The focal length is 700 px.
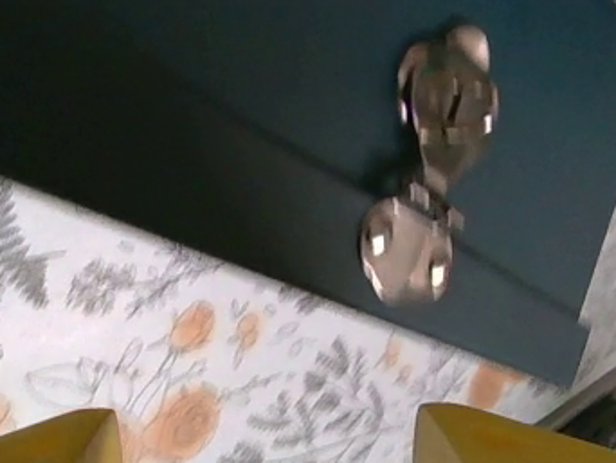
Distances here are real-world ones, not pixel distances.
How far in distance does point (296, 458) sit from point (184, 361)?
8.9cm

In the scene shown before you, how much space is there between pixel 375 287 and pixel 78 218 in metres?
0.133

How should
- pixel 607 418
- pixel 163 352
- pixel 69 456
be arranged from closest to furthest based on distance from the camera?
pixel 69 456, pixel 163 352, pixel 607 418

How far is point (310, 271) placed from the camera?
0.090 meters

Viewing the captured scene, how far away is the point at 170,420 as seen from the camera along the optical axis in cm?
25.3

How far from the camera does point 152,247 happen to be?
22.8cm

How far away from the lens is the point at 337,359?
314 millimetres

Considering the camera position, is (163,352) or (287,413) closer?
(163,352)

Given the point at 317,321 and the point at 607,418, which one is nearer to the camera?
the point at 317,321

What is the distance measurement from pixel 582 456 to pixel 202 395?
0.655 feet

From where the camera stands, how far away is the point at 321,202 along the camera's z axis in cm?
9.0

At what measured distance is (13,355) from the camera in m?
0.202

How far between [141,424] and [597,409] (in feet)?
1.381

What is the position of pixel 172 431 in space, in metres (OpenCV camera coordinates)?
(-0.049, 0.072, 0.255)

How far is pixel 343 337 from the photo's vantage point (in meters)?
0.314

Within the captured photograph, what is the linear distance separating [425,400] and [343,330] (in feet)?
0.301

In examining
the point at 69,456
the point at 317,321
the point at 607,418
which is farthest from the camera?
the point at 607,418

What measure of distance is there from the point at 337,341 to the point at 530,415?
224 mm

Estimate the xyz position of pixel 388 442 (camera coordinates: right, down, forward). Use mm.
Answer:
(39, 104, 361)

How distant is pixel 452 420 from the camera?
85 millimetres

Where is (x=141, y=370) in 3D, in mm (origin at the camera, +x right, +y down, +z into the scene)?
(-56, 47, 237)

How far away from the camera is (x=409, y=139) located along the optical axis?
0.101 metres
